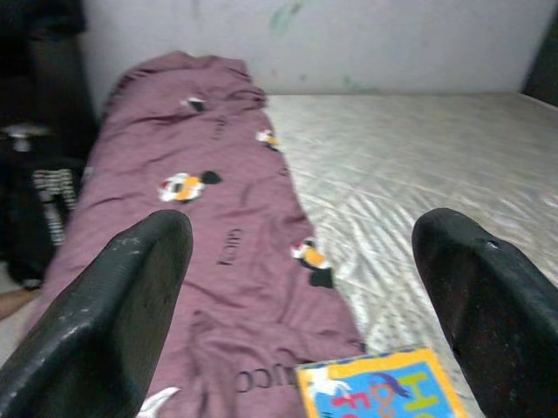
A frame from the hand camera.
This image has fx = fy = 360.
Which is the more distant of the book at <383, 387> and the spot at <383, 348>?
spot at <383, 348>

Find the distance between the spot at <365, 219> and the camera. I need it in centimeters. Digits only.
70.2

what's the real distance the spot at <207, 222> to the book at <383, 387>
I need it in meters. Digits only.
0.390

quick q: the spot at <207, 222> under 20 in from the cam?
No.

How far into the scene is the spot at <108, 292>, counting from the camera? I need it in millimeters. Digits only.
62

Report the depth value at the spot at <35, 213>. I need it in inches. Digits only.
37.8

